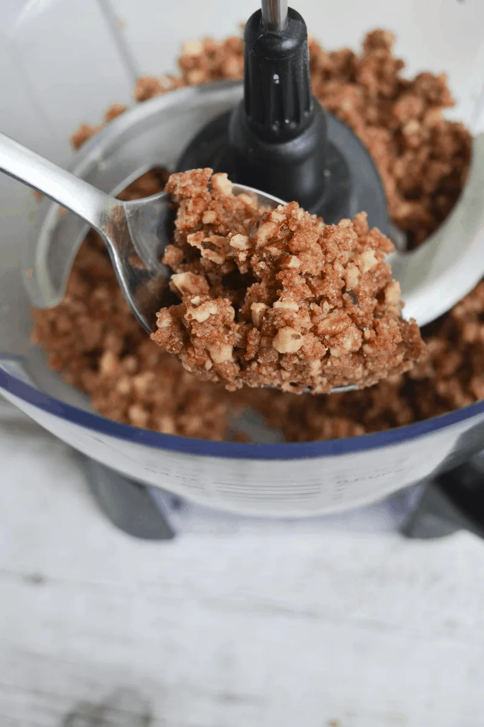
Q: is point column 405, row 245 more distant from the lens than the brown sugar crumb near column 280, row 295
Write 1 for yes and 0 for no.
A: 1
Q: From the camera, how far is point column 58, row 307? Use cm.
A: Close to 34.5 cm.
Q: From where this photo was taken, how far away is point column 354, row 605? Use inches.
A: 14.0 in or so.
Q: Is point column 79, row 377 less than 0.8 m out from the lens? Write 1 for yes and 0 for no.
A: 1
